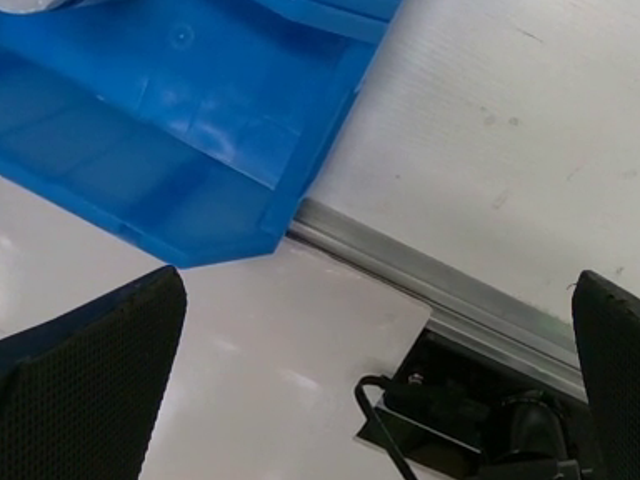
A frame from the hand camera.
Need the left-right offset of the blue bin @ (175,115) wrt the fingertips.
Answer:
It comes to 14.1 centimeters left.
Does the TCP fall short of the blue bin @ (175,115) after 40 centimeters along its heading?
Answer:
no
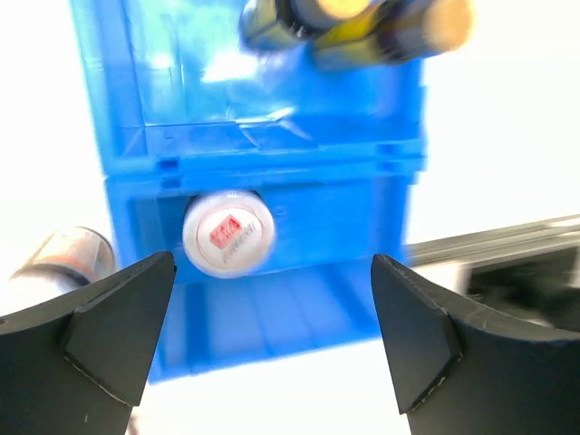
Need the left-right offset of the blue bin @ (200,115) wrt the fingertips.
Answer:
It comes to 6.3 centimeters left.
Does the TCP fall short of the blue bin @ (200,115) after 40 centimeters along its heading?
Answer:
no
